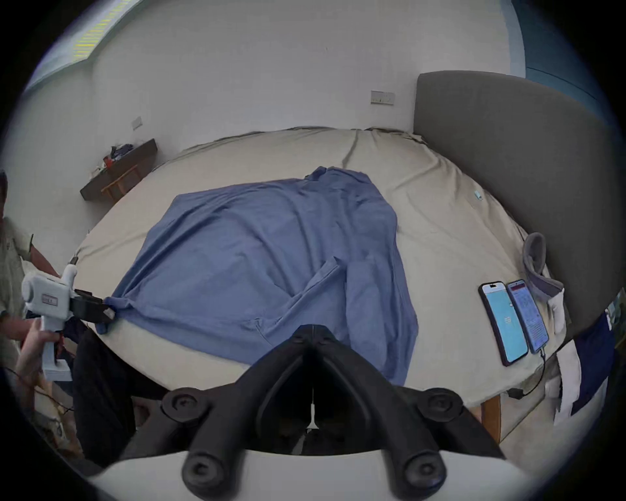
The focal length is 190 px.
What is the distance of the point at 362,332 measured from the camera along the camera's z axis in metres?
0.219

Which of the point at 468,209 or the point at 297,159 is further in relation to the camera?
the point at 297,159

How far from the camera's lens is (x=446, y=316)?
0.228m

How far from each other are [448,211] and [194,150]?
1627 millimetres

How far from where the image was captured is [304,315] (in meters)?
0.250

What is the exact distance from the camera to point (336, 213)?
1.281 feet

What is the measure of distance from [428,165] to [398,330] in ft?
2.375

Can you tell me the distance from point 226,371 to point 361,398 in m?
0.227

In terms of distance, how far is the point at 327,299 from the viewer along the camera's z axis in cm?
26.6

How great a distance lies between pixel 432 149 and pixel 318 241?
106.0 centimetres

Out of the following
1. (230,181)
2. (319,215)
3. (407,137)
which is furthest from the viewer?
(407,137)

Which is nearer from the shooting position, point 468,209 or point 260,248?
point 260,248

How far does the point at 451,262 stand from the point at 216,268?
0.446 m

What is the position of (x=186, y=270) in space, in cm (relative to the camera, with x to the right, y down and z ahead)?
(-24.9, 3.8, 31.3)

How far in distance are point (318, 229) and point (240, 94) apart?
137.2cm

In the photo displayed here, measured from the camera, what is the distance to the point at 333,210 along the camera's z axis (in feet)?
1.307

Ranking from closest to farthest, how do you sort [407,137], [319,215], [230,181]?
[319,215] → [230,181] → [407,137]

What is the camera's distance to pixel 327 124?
3.787 ft

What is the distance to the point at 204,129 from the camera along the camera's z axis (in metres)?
1.156

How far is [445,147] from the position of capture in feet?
2.377

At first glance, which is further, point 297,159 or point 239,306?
point 297,159

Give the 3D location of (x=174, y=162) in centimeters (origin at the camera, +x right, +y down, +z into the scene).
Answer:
(-99.4, -63.1, 99.1)

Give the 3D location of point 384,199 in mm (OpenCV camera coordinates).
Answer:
(178, -128, 431)
